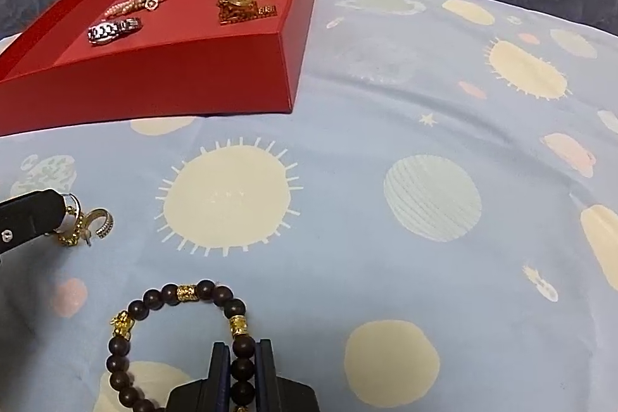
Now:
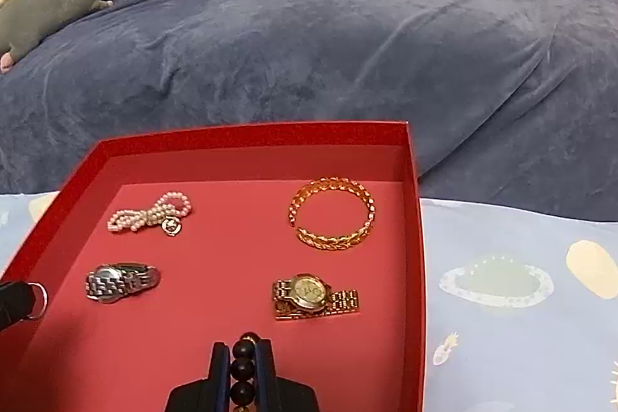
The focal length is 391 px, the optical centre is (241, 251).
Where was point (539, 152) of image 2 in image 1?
hidden
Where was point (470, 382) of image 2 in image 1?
[355, 37]
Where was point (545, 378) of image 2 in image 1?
[418, 40]
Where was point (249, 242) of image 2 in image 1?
[205, 3]
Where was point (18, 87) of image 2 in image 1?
out of view
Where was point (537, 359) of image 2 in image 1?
[411, 33]
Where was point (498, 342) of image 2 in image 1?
[377, 24]
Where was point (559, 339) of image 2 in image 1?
[430, 29]
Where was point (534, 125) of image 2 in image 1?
out of view
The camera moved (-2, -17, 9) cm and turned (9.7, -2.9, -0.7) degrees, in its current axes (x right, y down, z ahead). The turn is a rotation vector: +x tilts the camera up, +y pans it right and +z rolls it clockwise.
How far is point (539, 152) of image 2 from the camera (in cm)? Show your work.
Same point in image 1: hidden, so can't triangulate
Estimated depth ≈ 50.5 cm
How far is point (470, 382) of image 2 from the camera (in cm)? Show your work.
Same point in image 1: (355, 37)
Lens distortion: too large to triangulate
Estimated depth ≈ 15.9 cm
